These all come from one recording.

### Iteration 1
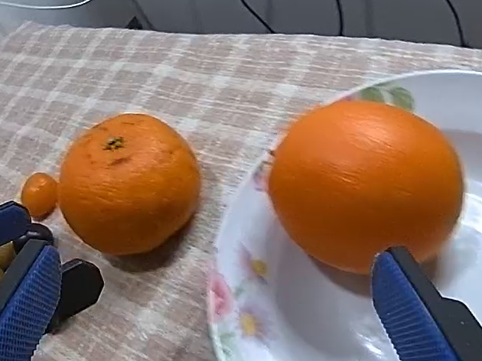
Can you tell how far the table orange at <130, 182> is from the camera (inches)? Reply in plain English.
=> The depth is 8.3 inches.

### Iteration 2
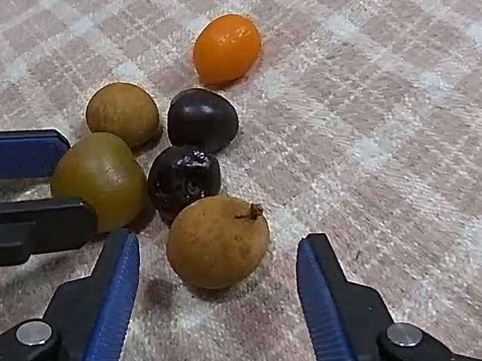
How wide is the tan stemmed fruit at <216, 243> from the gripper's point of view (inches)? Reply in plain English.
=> Maybe 1.2 inches.
